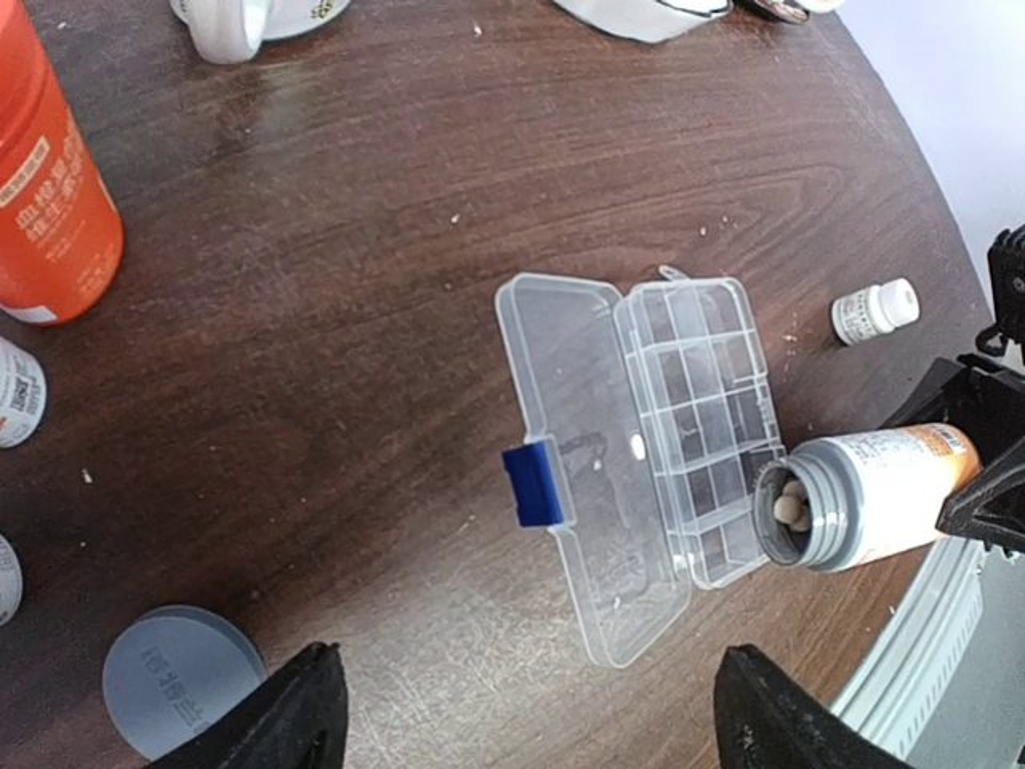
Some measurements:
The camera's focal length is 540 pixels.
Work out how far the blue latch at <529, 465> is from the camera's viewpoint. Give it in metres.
about 0.157 metres

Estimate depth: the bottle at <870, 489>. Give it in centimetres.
about 16.3 centimetres

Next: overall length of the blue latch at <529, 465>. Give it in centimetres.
about 2.5 centimetres

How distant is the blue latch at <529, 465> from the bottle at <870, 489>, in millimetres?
about 122 millimetres

